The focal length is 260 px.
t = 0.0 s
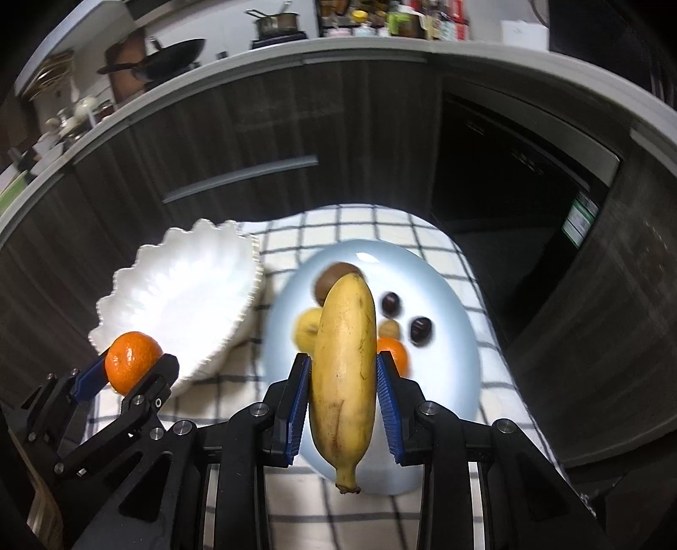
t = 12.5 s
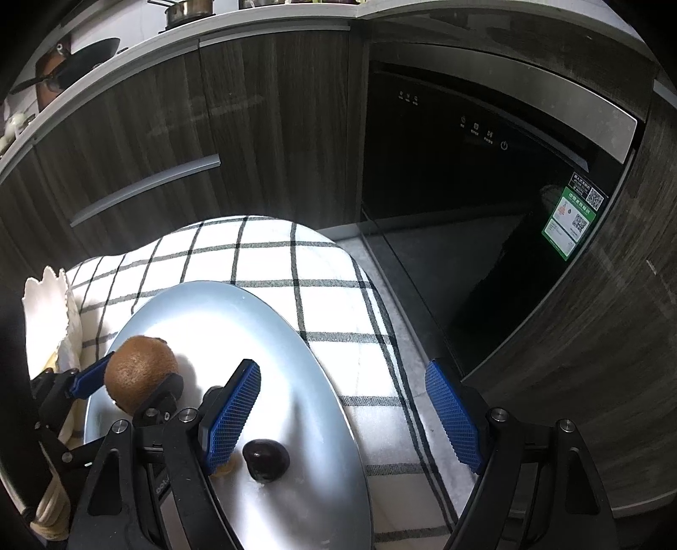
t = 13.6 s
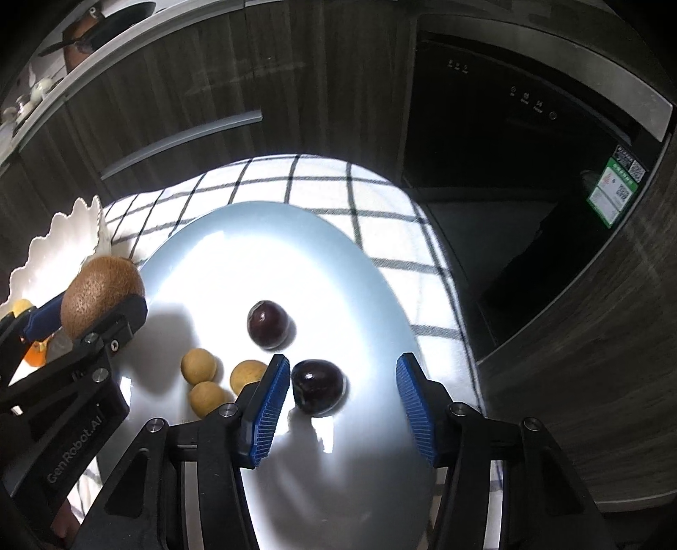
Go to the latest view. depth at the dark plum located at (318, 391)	12.1 cm
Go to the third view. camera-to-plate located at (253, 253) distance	19.8 cm
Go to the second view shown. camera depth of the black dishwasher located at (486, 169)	28.5 cm
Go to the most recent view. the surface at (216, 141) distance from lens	59.1 cm
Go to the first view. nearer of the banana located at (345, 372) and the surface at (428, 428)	the surface at (428, 428)
